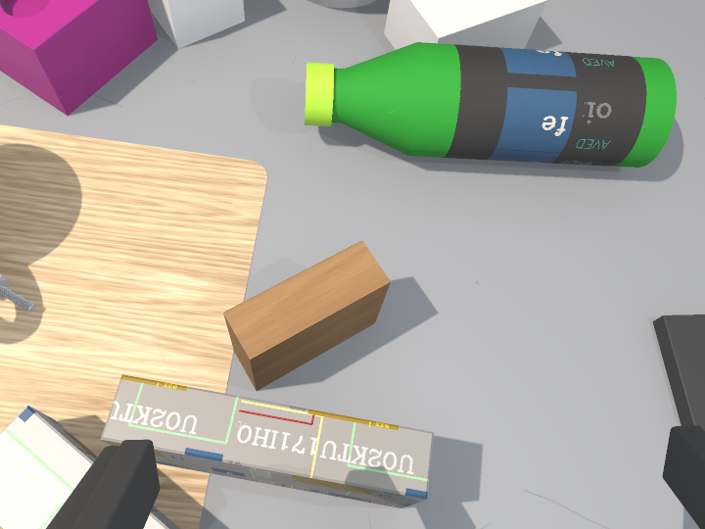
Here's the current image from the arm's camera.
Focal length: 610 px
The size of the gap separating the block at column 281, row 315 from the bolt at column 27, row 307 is 88 mm.
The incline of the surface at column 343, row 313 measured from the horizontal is 89 degrees.
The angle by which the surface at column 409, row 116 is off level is 60 degrees.
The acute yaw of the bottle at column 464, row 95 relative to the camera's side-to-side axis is 0 degrees.
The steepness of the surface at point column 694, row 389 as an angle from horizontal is 0 degrees.
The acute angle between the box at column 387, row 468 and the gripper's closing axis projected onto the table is 11 degrees.
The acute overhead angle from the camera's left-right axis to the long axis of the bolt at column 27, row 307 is 29 degrees.
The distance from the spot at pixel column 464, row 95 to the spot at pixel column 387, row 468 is 169 mm.
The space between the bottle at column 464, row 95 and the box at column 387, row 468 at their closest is 138 mm.
